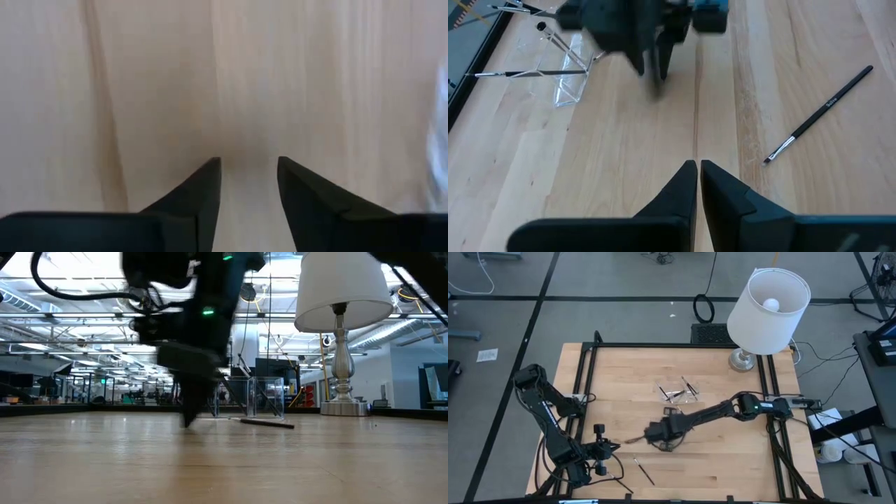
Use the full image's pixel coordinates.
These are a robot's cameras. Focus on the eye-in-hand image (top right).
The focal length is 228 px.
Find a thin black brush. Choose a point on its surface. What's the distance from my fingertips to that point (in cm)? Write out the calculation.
Where the fingertips would meet: at (694, 168), depth ≈ 11.0 cm
Thin black brush: at (818, 115), depth ≈ 21.2 cm
Ahead = object depth − fingertip depth = 21.2 − 11.0 = 10.2 cm
Right of the fingertips ≈ 12.6 cm
Down from the fingertips ≈ -3.1 cm
Total distance = √(ahead² + right² + down²) = √(10.2² + 12.6² + (-3.1)²) = 16.5 cm
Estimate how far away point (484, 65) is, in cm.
50.0
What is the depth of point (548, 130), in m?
0.336
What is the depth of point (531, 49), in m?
0.461
